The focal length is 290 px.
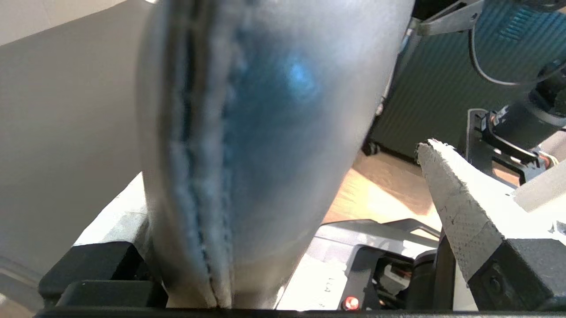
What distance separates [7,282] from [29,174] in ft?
0.316

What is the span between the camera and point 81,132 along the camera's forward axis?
287mm

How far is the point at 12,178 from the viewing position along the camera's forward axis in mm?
238

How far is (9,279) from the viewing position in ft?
0.616

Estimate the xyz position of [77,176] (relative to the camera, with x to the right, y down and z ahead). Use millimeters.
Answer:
(-183, 12, 250)

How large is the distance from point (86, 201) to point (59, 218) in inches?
0.85

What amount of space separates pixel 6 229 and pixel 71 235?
0.046 metres

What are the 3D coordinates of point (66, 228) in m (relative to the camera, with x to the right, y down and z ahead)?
(-0.168, 0.050, 0.217)

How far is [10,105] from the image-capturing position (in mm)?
295

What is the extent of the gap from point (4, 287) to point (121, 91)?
0.766 feet

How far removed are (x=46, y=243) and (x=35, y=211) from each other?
33mm

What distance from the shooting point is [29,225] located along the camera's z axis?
21.3 centimetres

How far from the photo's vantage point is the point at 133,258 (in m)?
0.075

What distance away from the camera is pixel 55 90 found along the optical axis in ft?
1.060

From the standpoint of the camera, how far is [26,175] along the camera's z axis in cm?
24.2

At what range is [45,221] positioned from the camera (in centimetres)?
21.8

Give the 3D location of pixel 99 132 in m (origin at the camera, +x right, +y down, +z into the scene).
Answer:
(-0.190, -0.031, 0.292)
